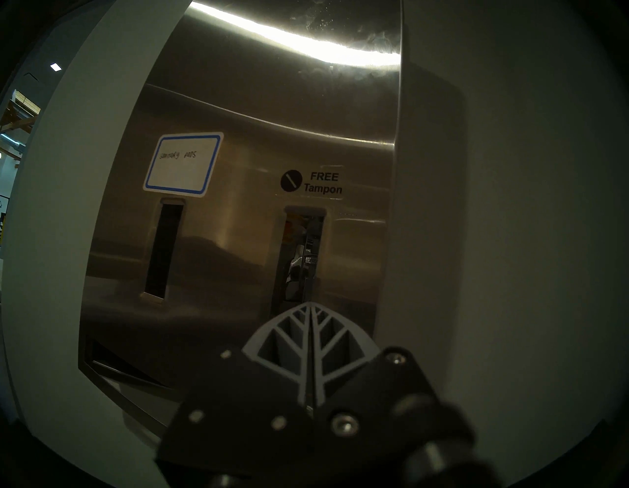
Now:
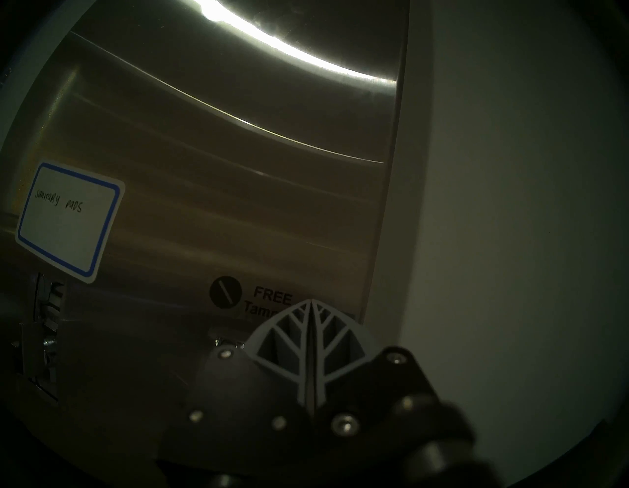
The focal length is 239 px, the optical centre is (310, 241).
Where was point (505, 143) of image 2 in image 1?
[465, 127]
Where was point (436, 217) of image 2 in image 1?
[418, 177]
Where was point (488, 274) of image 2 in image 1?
[456, 211]
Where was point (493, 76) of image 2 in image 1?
[458, 79]
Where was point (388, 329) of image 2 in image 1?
[393, 244]
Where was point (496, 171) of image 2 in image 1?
[458, 146]
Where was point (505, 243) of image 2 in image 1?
[466, 192]
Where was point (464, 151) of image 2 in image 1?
[435, 135]
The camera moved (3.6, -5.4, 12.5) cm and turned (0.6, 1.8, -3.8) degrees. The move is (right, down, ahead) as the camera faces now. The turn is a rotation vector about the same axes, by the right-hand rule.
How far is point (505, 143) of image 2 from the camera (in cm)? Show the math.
In image 1: (465, 127)
Lens distortion: too large to triangulate
Estimated depth ≈ 21.4 cm
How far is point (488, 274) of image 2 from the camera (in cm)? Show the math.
In image 1: (456, 211)
Lens distortion: too large to triangulate
Estimated depth ≈ 19.2 cm
